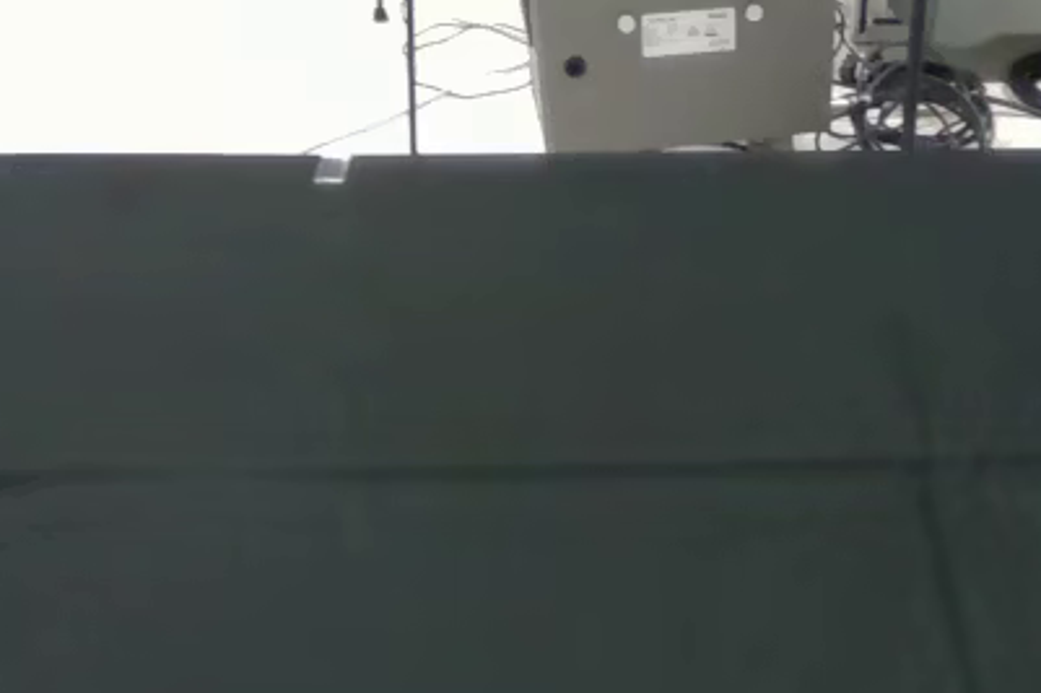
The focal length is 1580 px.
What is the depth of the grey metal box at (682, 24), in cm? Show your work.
True span ≈ 38.4 cm
Endpoints: (530, 30), (831, 20)
Apparent span = √((831 - 530)² + (30 - 20)²) = 301 px
Distance = focal length × true span / apparent span = 1580 × 38.4 / 301 = 201.6 cm
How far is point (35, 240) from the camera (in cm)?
95.9
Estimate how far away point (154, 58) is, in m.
2.608
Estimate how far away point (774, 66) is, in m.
2.055
